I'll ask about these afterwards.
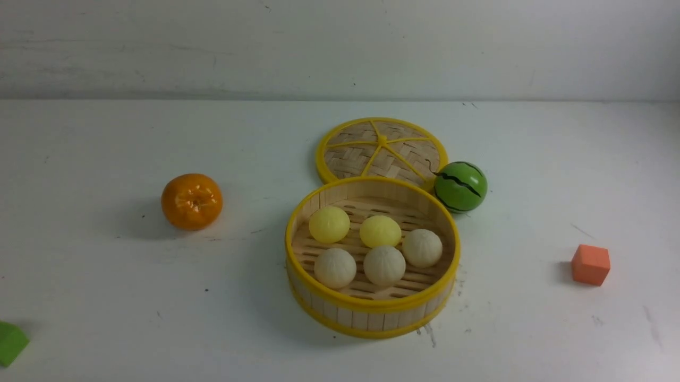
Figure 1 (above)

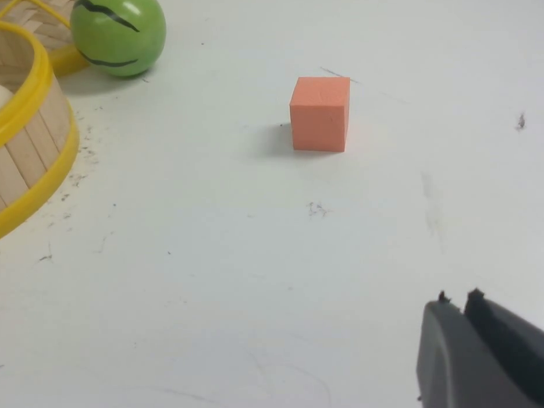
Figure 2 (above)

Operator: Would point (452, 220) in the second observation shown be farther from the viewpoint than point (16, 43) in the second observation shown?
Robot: no
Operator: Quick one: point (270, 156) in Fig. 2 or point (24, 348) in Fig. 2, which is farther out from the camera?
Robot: point (270, 156) in Fig. 2
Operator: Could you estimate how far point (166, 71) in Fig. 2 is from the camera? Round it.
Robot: 47cm
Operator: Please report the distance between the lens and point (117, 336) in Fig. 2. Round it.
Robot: 26cm
